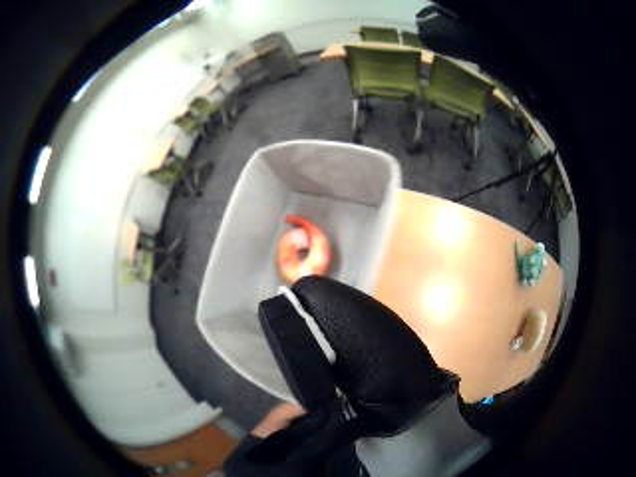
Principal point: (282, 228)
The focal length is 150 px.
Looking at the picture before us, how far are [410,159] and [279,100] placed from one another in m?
1.76

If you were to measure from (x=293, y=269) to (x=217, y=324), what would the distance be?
0.18 meters

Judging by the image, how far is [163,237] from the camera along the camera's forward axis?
189.4cm

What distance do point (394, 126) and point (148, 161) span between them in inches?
107.05

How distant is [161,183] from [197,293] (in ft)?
5.52

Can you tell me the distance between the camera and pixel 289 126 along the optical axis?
4.754 feet

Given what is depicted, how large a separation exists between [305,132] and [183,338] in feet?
8.74

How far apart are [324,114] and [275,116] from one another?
2.026ft

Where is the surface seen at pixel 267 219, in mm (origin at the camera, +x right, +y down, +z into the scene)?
(-32, -18, 317)

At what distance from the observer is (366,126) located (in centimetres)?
109.7

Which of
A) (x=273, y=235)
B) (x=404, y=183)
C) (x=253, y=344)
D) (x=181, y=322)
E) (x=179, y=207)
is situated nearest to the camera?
(x=253, y=344)

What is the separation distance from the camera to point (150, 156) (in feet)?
4.85

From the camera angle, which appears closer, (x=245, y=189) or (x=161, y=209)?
(x=245, y=189)

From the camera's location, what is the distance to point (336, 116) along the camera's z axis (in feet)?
4.10

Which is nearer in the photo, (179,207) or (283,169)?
(283,169)

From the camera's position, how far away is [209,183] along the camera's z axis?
1707mm

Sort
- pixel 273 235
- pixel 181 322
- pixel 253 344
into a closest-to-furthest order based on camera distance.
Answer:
pixel 253 344 → pixel 273 235 → pixel 181 322

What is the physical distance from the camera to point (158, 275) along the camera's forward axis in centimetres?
154.5

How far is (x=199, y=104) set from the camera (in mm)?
1540

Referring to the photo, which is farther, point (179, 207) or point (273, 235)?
point (179, 207)

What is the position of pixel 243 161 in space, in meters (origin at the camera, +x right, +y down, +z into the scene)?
(-0.427, -0.722, 1.561)

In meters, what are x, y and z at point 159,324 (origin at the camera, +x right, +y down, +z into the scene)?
(-1.804, 1.423, 1.610)

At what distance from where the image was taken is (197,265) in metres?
1.48
